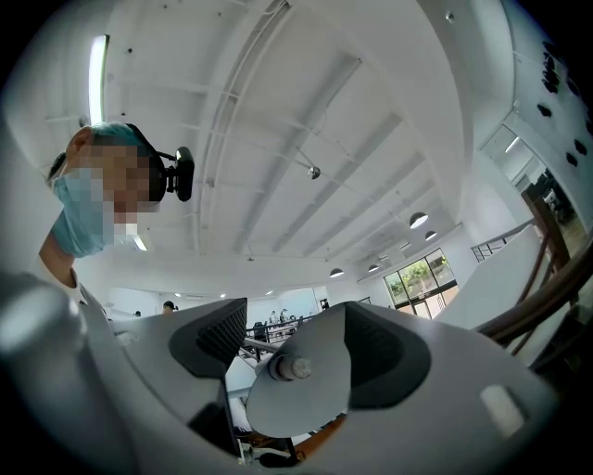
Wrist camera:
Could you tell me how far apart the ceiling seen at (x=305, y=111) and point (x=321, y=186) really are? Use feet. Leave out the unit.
6.0
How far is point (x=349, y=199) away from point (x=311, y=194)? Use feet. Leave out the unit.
4.1
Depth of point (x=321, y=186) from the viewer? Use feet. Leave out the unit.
11.3
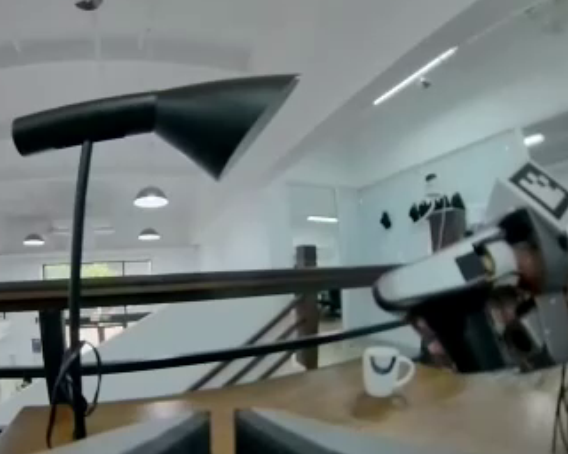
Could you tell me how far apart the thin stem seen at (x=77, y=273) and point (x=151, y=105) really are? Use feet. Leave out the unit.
0.6
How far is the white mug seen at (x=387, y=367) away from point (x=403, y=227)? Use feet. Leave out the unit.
12.8
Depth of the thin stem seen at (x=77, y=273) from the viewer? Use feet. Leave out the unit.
0.7
